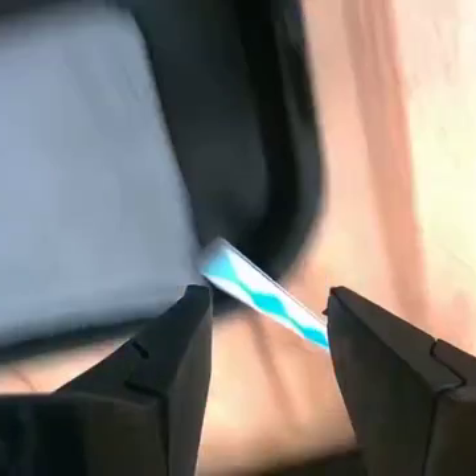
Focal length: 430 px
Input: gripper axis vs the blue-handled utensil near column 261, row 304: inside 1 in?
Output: Nope.
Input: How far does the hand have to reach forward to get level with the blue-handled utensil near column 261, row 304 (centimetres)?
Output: Approx. 11 cm.
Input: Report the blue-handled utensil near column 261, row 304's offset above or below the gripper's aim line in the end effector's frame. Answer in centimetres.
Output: 6 cm down.
